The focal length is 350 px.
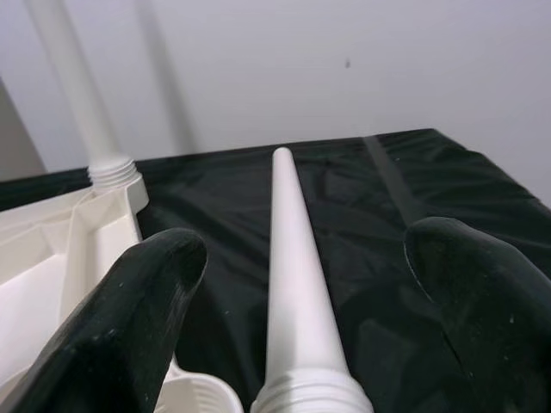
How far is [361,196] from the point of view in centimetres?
39.2

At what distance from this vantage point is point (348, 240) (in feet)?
1.039

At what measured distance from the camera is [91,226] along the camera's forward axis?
0.373 m

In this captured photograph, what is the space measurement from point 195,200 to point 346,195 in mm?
189

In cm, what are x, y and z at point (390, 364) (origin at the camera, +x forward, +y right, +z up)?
(20.3, 6.8, -9.5)

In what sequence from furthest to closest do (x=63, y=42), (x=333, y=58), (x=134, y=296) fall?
(x=333, y=58) → (x=63, y=42) → (x=134, y=296)

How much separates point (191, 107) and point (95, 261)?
0.311m

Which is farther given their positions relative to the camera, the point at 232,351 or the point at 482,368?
the point at 232,351

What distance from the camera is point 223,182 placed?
0.482 metres

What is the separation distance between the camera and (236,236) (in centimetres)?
34.9

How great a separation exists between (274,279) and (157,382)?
0.158 metres

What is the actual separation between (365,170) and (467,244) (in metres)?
0.385

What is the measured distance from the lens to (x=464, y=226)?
8.8cm

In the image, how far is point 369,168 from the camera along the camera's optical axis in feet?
1.504

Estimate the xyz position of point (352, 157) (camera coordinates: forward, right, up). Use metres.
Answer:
(0.492, 0.110, 0.065)

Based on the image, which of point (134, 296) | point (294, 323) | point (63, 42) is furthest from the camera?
point (63, 42)

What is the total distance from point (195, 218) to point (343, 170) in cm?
20.2

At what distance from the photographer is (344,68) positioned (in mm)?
497

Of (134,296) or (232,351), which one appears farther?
(232,351)

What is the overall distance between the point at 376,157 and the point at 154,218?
11.94 inches

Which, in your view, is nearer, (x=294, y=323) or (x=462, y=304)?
(x=462, y=304)

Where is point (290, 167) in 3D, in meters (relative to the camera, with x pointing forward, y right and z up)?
(0.436, 0.019, 0.045)

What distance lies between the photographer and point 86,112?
0.376m
